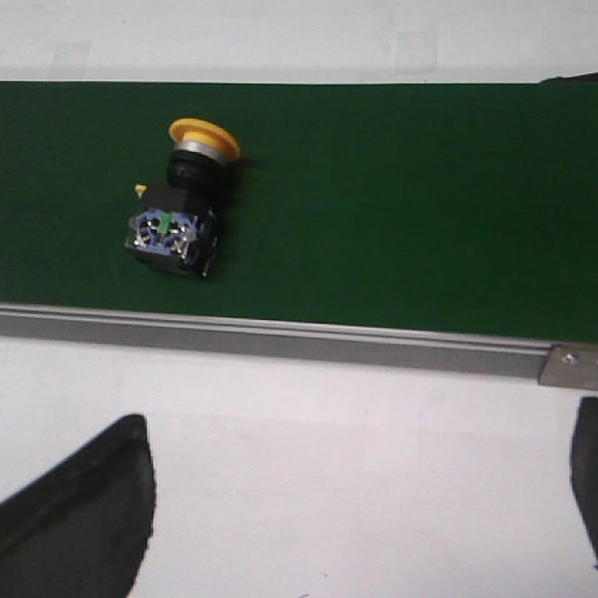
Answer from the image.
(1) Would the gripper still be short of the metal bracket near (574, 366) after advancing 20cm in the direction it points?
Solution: No.
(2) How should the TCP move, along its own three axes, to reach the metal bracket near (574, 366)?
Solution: Right 10.2cm / down 6.8cm / forward 16.1cm.
